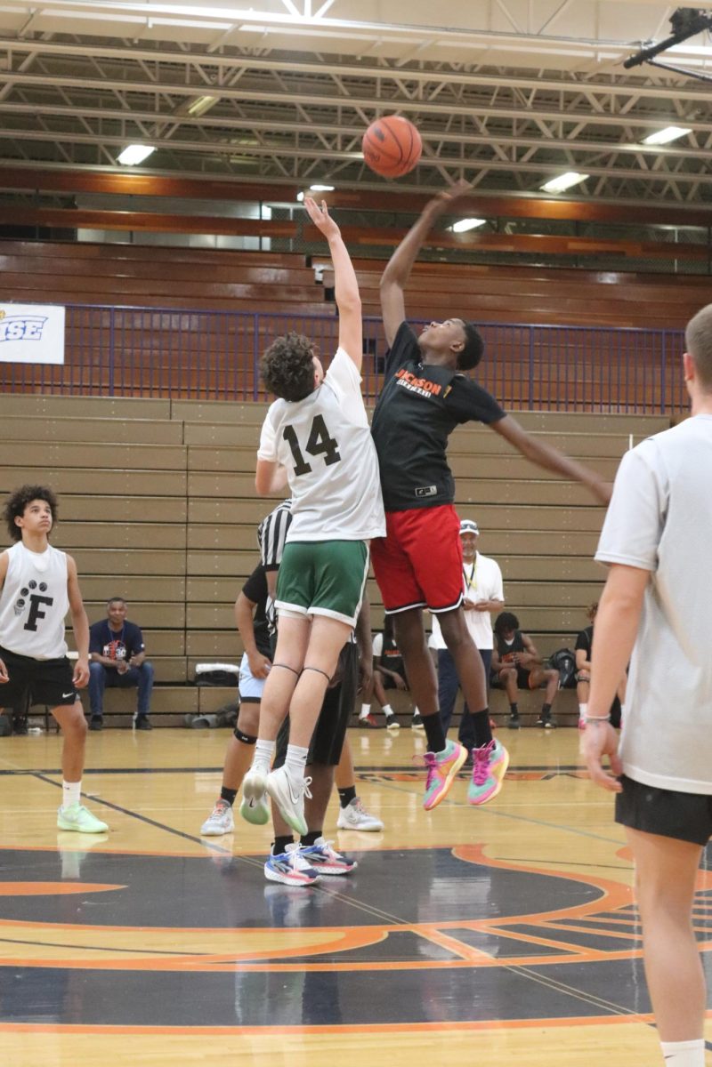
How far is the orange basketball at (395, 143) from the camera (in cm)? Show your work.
Opposite edges: (392, 115), (392, 179)
Physical size ≈ 28.8 cm
Apparent size = 179 − 115 = 64 px
Focal length ≈ 1340 px
Distance from the camera = focal length × physical size ÷ apparent size = 1340 × 28.8 ÷ 64 = 603.0 cm
